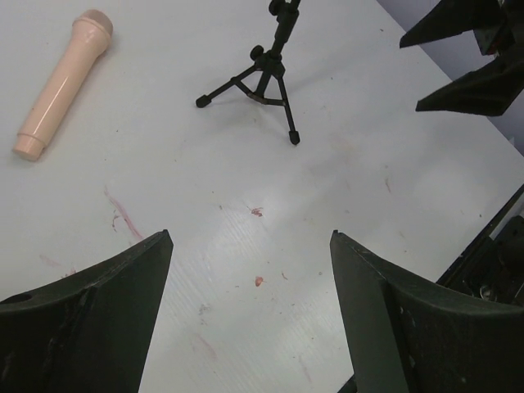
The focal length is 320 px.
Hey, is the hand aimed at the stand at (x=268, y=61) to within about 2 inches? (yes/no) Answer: No.
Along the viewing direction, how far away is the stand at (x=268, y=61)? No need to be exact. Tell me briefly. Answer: Its depth is about 17 inches.
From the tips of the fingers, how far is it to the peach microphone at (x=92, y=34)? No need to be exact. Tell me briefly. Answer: The gap is 17 inches.
